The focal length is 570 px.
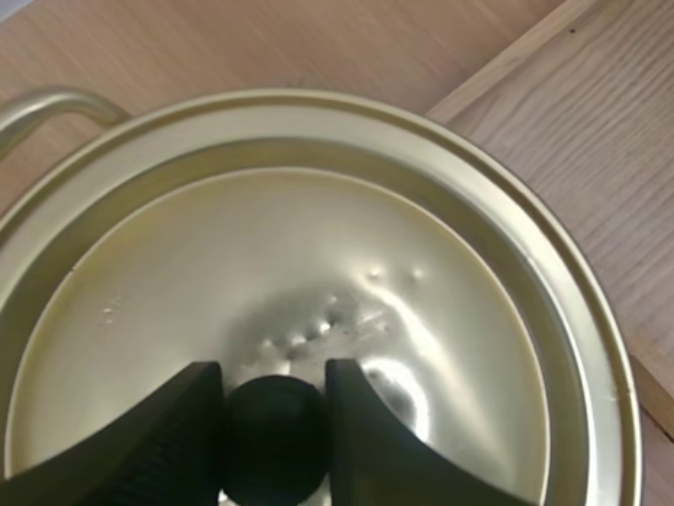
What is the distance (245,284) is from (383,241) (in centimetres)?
3.8

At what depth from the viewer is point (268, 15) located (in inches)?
9.68

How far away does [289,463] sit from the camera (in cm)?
11.7

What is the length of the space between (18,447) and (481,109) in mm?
198

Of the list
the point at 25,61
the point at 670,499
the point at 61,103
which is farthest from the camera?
the point at 25,61

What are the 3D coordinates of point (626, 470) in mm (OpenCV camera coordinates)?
(73, 55, 140)

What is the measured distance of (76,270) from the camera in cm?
14.3

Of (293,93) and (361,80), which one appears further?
(361,80)

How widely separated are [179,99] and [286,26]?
0.185 feet

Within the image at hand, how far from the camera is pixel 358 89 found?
0.24 meters

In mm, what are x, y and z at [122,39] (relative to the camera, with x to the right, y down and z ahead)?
(-91, -90, 239)

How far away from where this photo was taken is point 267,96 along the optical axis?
0.15 metres

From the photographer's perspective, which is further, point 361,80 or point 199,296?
point 361,80

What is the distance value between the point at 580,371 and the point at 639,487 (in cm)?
3.2

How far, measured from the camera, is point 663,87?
24.0 cm

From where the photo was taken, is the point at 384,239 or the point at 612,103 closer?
the point at 384,239

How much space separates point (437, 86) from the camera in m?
0.24

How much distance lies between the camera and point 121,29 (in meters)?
0.24

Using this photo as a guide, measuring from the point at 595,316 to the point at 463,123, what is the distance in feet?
0.36

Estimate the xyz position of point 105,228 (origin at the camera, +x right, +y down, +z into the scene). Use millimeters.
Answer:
(-59, -6, 144)

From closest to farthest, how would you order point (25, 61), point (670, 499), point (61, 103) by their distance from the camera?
1. point (61, 103)
2. point (670, 499)
3. point (25, 61)

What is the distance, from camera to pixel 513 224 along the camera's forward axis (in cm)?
15.1

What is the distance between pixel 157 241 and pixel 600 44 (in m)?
0.21
